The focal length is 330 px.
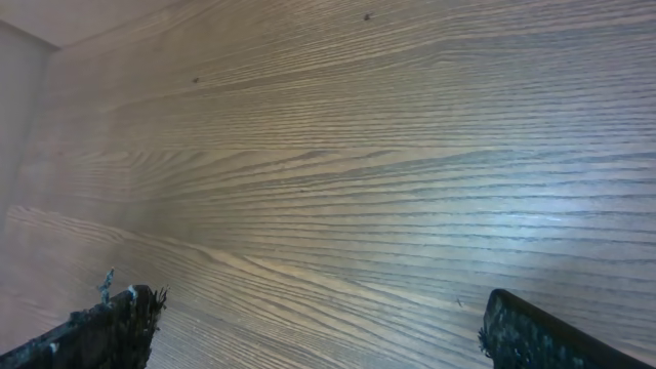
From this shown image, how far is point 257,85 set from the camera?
410 mm

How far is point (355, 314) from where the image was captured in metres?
0.29

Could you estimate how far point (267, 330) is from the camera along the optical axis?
334 mm

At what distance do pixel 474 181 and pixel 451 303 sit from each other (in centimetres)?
9.6

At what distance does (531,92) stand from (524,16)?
0.217ft

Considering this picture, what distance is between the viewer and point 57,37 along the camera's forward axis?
29.34 inches

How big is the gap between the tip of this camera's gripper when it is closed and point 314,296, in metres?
0.23

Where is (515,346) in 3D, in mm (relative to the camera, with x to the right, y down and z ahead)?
(46, 40, 80)

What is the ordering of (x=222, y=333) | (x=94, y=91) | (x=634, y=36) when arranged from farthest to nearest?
(x=94, y=91) > (x=222, y=333) > (x=634, y=36)

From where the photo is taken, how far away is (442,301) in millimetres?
256

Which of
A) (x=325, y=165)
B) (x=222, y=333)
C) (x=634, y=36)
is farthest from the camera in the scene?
(x=222, y=333)

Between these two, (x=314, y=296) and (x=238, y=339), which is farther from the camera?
(x=238, y=339)

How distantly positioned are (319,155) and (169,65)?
0.34 meters

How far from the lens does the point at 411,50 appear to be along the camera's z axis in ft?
1.02

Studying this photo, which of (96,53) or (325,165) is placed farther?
(96,53)

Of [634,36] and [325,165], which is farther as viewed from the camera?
[325,165]

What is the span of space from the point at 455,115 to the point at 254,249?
0.795 ft

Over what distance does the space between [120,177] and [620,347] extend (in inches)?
24.56

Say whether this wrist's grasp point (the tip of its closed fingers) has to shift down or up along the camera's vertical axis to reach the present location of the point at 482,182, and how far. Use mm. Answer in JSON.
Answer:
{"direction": "up", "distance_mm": 35}

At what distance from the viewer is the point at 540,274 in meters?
0.23

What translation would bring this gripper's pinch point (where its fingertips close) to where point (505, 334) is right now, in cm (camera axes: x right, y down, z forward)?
(4.6, 0.4, -1.1)

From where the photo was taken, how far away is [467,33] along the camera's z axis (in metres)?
0.29

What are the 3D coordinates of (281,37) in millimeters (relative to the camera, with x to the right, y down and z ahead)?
(-53, -178, 405)

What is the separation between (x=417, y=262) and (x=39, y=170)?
83.7cm

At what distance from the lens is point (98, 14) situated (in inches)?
24.79

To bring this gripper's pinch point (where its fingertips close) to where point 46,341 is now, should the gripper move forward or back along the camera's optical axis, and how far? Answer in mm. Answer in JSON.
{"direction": "back", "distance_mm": 33}

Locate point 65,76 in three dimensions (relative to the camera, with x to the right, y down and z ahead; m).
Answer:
(-0.591, -0.242, 0.748)
